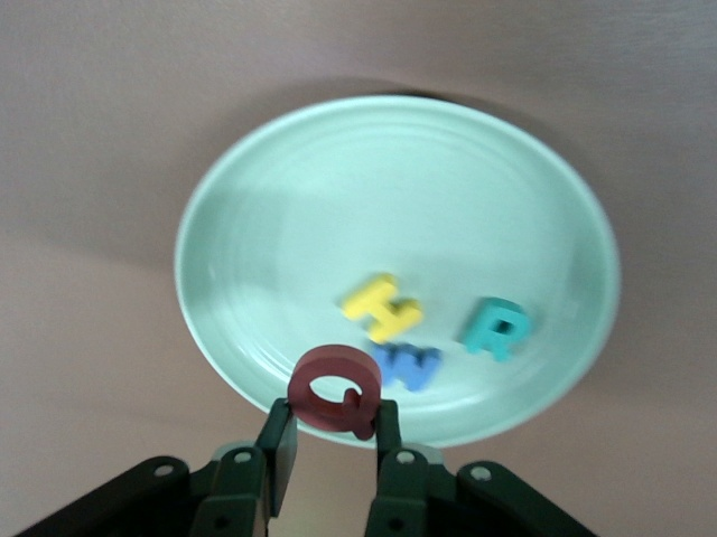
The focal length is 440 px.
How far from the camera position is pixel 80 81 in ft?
0.602

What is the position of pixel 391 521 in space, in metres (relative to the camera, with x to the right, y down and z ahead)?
(0.006, 0.050, 0.086)

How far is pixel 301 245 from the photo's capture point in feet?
0.702

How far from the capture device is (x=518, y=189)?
0.608 ft

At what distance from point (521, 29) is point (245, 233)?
0.472 feet

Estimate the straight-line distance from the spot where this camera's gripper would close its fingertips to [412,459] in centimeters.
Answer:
5.4

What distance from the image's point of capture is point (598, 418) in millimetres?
269

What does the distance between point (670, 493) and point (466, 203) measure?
0.280 metres

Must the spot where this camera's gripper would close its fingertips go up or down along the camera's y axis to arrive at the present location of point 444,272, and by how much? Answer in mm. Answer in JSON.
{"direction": "up", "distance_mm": 63}

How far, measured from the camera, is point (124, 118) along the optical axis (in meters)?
0.191

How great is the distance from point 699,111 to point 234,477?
0.685 ft

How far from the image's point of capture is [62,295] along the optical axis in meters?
0.253

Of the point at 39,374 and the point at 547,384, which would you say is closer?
the point at 547,384

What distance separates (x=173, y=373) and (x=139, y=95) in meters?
0.174

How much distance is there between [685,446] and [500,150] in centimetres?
24.5

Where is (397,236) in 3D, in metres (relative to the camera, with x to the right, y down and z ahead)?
(0.017, -0.017, 0.207)

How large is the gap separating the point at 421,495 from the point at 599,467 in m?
0.260

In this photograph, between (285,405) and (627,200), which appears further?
(627,200)

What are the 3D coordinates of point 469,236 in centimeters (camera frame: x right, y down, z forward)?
(5.0, -1.7, 20.3)

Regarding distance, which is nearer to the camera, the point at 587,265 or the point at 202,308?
the point at 587,265

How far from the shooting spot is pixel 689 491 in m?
0.303

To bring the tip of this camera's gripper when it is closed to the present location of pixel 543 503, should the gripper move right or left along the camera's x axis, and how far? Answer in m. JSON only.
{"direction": "right", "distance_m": 0.052}

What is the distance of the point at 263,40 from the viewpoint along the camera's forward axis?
16.8cm

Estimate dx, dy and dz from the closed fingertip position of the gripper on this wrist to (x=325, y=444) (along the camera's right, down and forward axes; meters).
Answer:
(-0.016, 0.061, 0.146)

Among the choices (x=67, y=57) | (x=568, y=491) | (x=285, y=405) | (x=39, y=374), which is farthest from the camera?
(x=568, y=491)

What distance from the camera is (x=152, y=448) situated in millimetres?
333

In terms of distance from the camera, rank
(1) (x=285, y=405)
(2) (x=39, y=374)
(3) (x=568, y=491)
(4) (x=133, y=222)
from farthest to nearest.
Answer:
(3) (x=568, y=491)
(2) (x=39, y=374)
(4) (x=133, y=222)
(1) (x=285, y=405)
